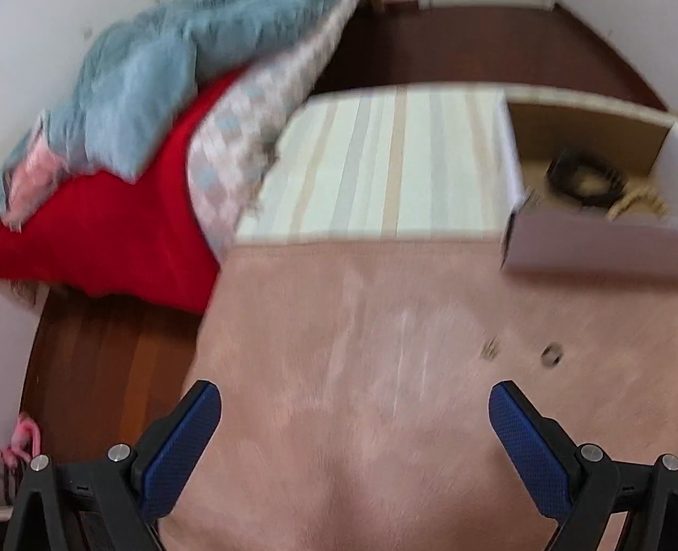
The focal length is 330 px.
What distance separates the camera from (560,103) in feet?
0.625

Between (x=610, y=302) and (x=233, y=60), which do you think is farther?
(x=233, y=60)

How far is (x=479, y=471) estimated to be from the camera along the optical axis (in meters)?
0.161

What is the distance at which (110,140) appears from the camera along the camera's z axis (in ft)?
1.118

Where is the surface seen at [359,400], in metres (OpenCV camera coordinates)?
(0.013, 0.083, 0.207)

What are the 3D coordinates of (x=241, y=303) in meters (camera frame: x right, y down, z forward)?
(-0.084, 0.024, 0.274)

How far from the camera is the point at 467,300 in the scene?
0.216m

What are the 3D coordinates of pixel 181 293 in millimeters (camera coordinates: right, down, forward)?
(-282, 30, 543)

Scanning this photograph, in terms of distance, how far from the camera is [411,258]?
0.806 feet

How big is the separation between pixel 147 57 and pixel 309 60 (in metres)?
0.311

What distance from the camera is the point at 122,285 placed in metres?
0.618

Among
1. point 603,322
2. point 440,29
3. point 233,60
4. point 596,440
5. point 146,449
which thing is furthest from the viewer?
point 440,29

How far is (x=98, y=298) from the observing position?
3.574ft

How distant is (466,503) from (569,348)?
0.397ft

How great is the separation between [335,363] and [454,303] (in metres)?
0.093

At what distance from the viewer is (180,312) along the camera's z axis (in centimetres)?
91.1

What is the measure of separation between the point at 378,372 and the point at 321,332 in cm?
5.3

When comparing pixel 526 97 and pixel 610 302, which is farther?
pixel 526 97

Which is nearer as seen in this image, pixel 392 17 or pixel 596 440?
pixel 596 440

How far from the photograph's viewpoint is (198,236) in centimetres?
41.5

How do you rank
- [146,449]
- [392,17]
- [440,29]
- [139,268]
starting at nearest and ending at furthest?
[146,449] < [139,268] < [440,29] < [392,17]

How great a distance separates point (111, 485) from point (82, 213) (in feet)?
2.007

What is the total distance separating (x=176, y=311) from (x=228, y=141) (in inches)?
27.25
